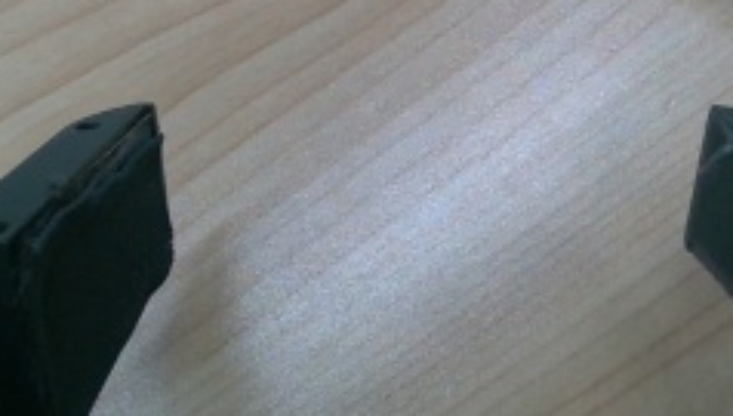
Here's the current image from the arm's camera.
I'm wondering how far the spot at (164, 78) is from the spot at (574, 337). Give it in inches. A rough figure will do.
about 4 inches
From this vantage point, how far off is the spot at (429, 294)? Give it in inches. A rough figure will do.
about 5 inches
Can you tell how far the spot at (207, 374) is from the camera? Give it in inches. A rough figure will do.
about 4 inches
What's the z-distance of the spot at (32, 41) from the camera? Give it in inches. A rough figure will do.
about 5 inches
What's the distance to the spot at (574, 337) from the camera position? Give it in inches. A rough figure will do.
about 4 inches
